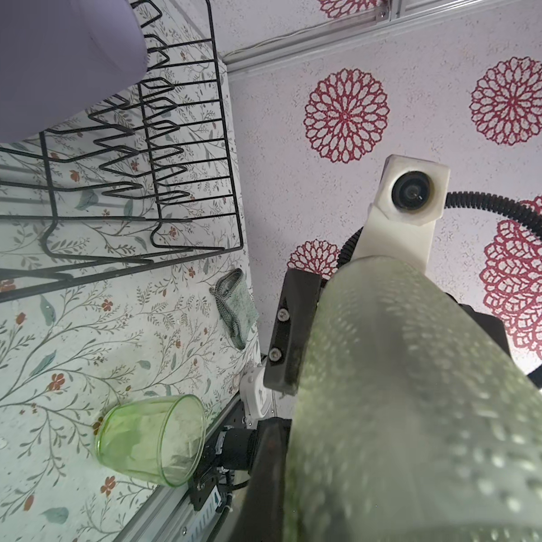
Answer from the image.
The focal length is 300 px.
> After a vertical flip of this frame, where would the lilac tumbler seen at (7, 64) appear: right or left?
Left
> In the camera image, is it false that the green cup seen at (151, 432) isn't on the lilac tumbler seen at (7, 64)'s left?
No
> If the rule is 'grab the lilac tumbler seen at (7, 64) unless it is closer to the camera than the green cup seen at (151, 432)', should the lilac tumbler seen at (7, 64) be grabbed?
No
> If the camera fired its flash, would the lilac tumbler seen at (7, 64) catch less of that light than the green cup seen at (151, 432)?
No
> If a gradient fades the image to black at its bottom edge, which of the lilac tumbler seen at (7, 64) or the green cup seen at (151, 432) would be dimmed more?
The green cup
